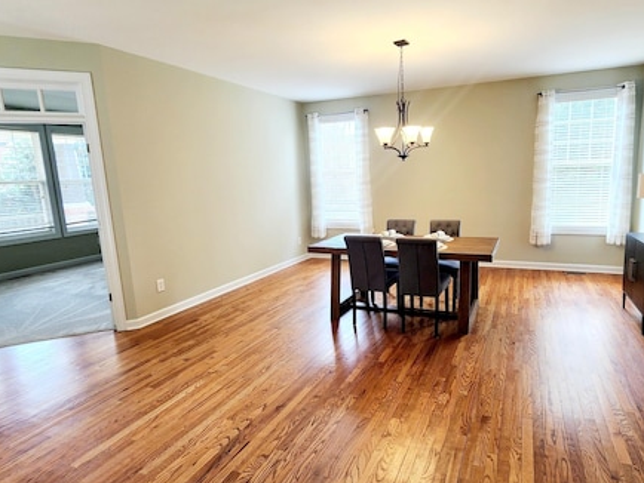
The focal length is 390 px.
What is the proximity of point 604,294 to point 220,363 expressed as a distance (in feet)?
13.6

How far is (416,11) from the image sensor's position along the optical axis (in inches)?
112

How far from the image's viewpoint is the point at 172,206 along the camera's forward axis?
176 inches

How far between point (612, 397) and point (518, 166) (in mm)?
3655

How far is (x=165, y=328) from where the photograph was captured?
13.4 ft

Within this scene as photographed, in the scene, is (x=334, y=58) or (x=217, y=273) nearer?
(x=334, y=58)

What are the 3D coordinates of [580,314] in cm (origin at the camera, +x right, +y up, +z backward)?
(259, -73, -357)

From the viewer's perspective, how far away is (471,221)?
18.3 feet

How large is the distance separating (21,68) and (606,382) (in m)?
5.13

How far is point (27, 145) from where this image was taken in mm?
6736

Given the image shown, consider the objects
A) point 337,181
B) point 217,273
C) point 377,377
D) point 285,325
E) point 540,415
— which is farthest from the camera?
point 337,181

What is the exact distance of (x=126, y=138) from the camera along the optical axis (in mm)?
3952

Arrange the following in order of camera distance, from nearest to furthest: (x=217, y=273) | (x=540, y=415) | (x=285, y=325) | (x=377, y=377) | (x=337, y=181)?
(x=540, y=415) → (x=377, y=377) → (x=285, y=325) → (x=217, y=273) → (x=337, y=181)

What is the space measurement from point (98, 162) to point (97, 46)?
1001 mm

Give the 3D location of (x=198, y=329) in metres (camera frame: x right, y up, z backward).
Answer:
(-1.16, -0.85, -3.98)

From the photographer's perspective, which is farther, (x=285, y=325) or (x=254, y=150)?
(x=254, y=150)

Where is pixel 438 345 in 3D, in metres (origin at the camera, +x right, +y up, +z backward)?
(1.01, -0.89, -3.23)

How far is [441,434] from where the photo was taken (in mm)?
2126

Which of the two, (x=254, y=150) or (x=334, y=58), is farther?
(x=254, y=150)

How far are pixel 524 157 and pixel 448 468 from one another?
4.52 metres

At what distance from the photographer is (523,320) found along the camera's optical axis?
11.7ft

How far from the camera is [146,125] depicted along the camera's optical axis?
13.6ft

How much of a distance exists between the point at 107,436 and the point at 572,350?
3.28 meters
